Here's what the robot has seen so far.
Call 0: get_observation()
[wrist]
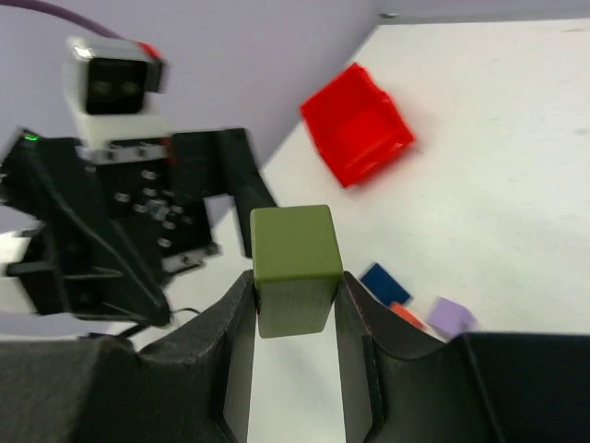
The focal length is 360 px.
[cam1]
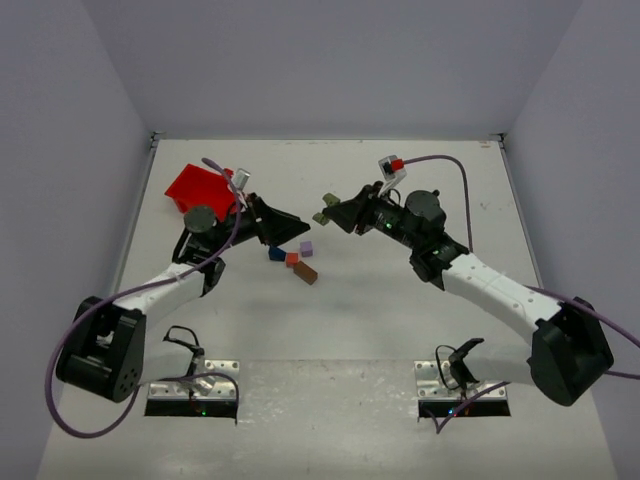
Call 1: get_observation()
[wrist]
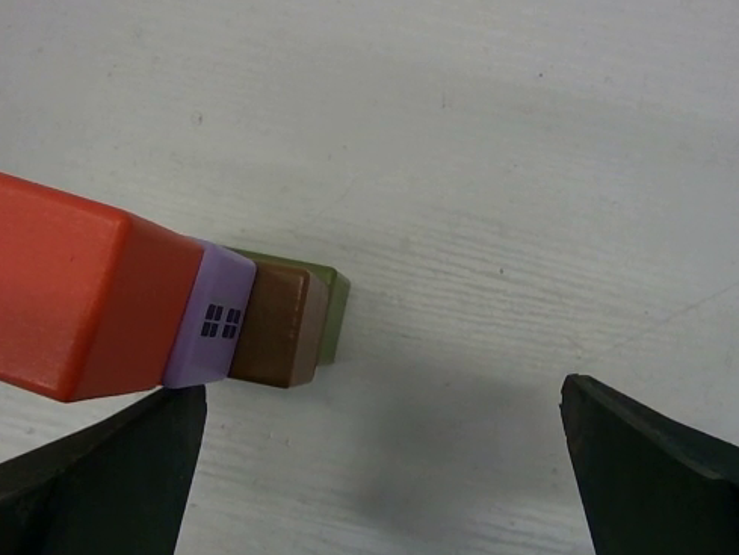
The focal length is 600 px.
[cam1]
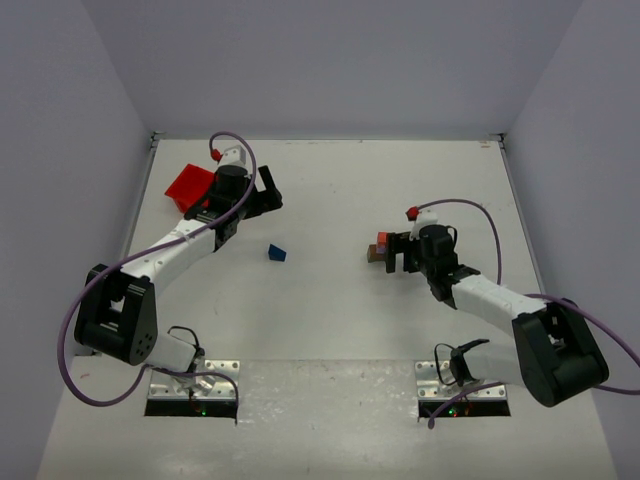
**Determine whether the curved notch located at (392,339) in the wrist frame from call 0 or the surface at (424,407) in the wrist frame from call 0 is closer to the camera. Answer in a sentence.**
Weighing the curved notch located at (392,339) in the wrist frame from call 0 against the surface at (424,407) in the wrist frame from call 0 for camera distance, the nearer is the surface at (424,407) in the wrist frame from call 0.

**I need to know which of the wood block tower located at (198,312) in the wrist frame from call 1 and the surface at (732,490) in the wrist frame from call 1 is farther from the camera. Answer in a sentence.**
Of the wood block tower located at (198,312) in the wrist frame from call 1 and the surface at (732,490) in the wrist frame from call 1, the camera is farther from the wood block tower located at (198,312) in the wrist frame from call 1.

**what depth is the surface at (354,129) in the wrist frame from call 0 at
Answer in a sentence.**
Along the camera's viewing axis, the surface at (354,129) in the wrist frame from call 0 is 57.8 centimeters out.

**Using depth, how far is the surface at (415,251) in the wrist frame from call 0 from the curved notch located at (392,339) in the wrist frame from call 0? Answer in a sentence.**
Going straight from the surface at (415,251) in the wrist frame from call 0 to the curved notch located at (392,339) in the wrist frame from call 0 covers 35.6 centimeters.

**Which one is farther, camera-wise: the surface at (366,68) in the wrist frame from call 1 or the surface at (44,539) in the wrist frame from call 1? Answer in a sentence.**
When the surface at (366,68) in the wrist frame from call 1 and the surface at (44,539) in the wrist frame from call 1 are compared by camera distance, the farther is the surface at (366,68) in the wrist frame from call 1.

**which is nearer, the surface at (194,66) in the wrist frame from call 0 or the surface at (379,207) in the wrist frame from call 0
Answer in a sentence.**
Between the surface at (194,66) in the wrist frame from call 0 and the surface at (379,207) in the wrist frame from call 0, the one closer to the camera is the surface at (379,207) in the wrist frame from call 0.

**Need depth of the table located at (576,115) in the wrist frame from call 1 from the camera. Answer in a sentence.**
The table located at (576,115) in the wrist frame from call 1 has a depth from the camera of 20.2 centimeters.

